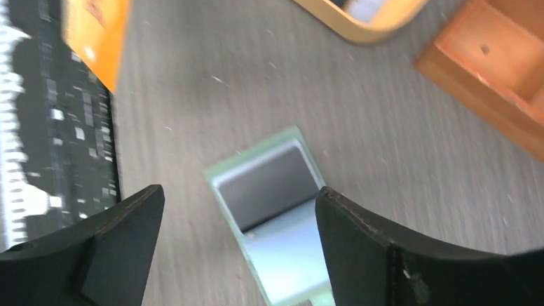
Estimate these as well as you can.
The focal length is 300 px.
Query: How far off is the orange card from the hand's fingertips?
Result: 125 millimeters.
